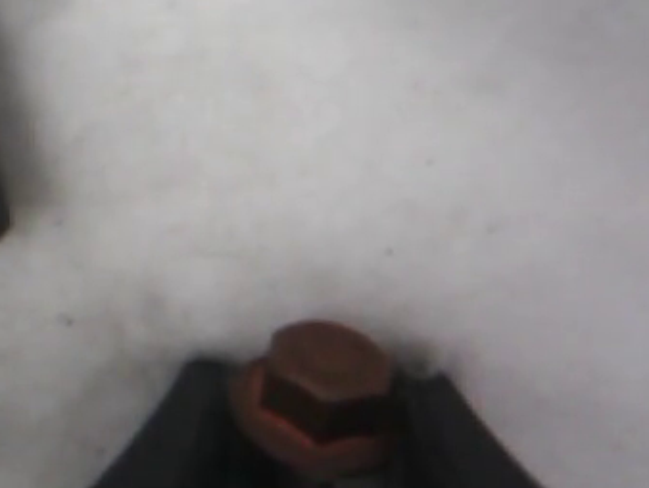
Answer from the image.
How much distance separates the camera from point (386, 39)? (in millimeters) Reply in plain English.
104 millimeters from the camera.
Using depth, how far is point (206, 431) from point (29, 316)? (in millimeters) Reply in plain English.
roughly 33 millimeters
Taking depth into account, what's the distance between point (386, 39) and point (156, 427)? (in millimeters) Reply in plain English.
Straight line: 48 millimeters.
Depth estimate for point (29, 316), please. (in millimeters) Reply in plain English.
It's roughly 117 millimeters from the lens.
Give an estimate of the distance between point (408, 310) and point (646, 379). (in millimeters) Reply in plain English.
Just about 32 millimeters.
